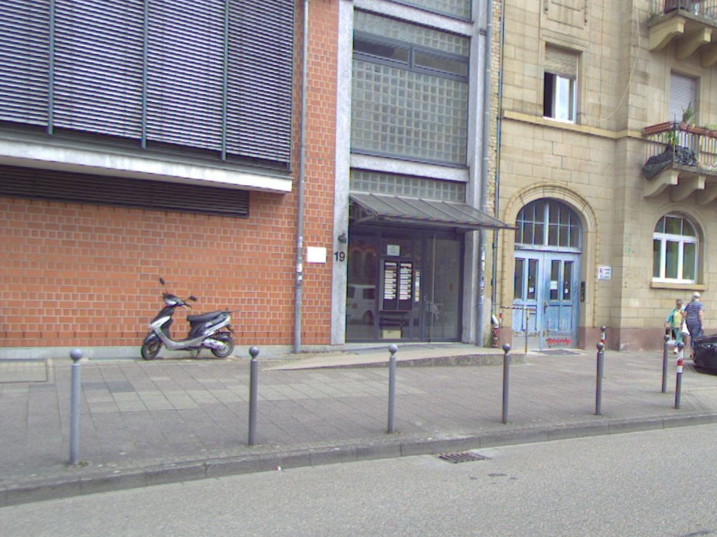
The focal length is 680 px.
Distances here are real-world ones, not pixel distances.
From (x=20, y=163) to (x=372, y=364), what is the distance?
6.68 meters

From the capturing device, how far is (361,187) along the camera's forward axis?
1493 cm

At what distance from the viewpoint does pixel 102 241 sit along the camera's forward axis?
494 inches

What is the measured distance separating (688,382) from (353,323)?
792 centimetres

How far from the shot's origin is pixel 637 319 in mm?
17240

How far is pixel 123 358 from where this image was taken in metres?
11.7

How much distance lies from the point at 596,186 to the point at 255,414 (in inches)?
489

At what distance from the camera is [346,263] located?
16702mm

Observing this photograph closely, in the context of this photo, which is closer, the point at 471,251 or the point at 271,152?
the point at 271,152

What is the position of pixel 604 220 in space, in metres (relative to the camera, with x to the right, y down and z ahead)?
(6.44, -1.22, 17.33)

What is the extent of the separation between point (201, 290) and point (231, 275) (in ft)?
1.99

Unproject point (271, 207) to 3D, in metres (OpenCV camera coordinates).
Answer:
(-1.67, -1.14, 13.74)

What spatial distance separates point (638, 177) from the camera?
17.2 metres

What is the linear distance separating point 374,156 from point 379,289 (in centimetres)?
277

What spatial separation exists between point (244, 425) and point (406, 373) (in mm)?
4587

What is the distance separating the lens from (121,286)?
12.7 metres

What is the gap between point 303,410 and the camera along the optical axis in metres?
8.19

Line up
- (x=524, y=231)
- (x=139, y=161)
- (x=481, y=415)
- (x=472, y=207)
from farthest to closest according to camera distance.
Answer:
(x=524, y=231), (x=472, y=207), (x=139, y=161), (x=481, y=415)

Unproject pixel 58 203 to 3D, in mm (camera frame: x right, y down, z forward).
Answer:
(-4998, -1031, 12265)

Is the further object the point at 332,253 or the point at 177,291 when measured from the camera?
the point at 332,253

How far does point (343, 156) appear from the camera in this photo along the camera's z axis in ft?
47.3

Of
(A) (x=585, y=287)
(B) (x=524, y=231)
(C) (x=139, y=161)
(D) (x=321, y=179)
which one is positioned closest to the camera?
(C) (x=139, y=161)

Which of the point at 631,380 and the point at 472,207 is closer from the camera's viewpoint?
the point at 631,380
